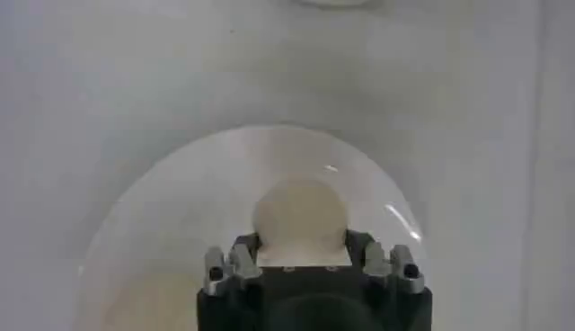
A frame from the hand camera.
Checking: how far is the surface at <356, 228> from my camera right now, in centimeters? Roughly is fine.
about 29cm
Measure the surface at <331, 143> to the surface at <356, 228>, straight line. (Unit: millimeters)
about 87mm
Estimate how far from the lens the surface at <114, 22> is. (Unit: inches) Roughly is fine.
about 10in
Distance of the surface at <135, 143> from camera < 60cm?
yes
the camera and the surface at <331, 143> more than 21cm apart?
yes
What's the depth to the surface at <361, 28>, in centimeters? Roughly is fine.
about 30cm
